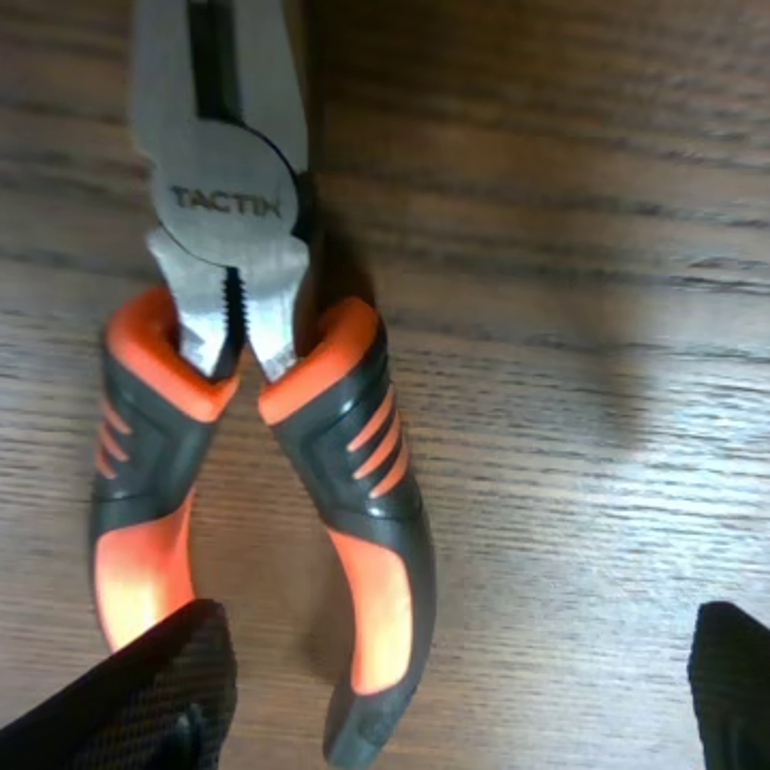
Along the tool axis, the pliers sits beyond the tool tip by 0.6 centimeters.
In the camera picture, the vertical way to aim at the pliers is up.
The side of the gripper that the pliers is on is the left.
